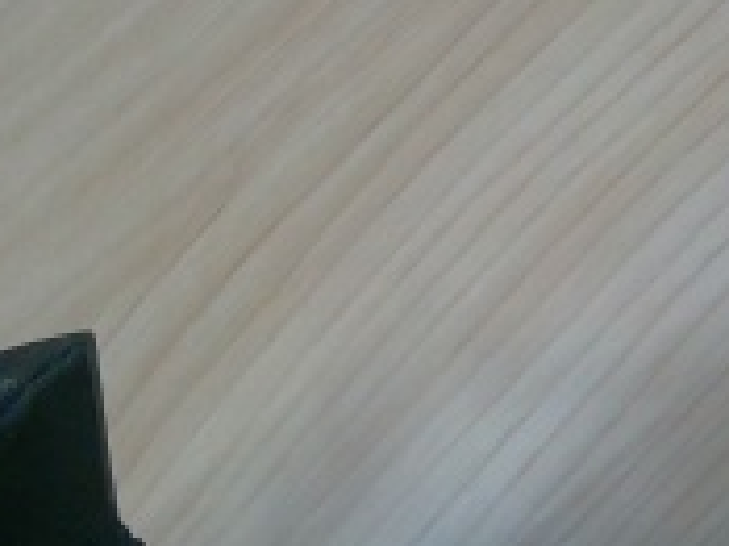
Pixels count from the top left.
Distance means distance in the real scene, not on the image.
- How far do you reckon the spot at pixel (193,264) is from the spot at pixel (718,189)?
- 3.6 inches
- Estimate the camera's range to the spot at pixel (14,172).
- 8.2 inches
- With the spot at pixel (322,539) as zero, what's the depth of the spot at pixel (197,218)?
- 1.8 inches
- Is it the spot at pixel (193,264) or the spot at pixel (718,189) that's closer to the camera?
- The spot at pixel (718,189)
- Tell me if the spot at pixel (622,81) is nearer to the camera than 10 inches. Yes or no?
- Yes
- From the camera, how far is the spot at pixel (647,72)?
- 5.6 inches
